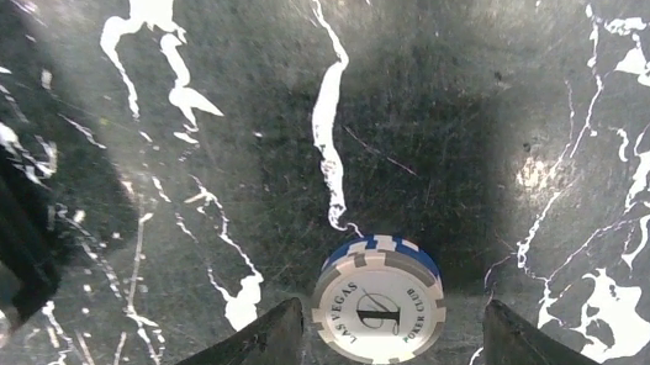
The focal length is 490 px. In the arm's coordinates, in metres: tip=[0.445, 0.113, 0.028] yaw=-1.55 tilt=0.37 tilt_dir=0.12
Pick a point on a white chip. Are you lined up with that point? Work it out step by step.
White chip: pixel (376, 310)
Spot straight below the gripper: (390, 312)
Gap right in the picture: about -0.004 m
Gap up in the picture: about 0.004 m
Picture right, in the arm's axes = (cos(yaw), sin(yaw)) = (cos(-1.55), sin(-1.55)) = (0.021, -1.000)
Picture up, in the arm's axes = (-sin(yaw), cos(yaw)) = (1.000, 0.021)
Move = gap right * picture right + gap up * picture up = -0.004 * (0.021, -1.000) + 0.004 * (1.000, 0.021) = (0.004, 0.004) m
Target = tip + move = (0.445, 0.113) + (0.004, 0.004) = (0.449, 0.117) m
Distance to move = sqrt(0.004^2 + 0.004^2) = 0.006 m
Lined up (within 0.02 m)? 0.006 < 0.02, so yes
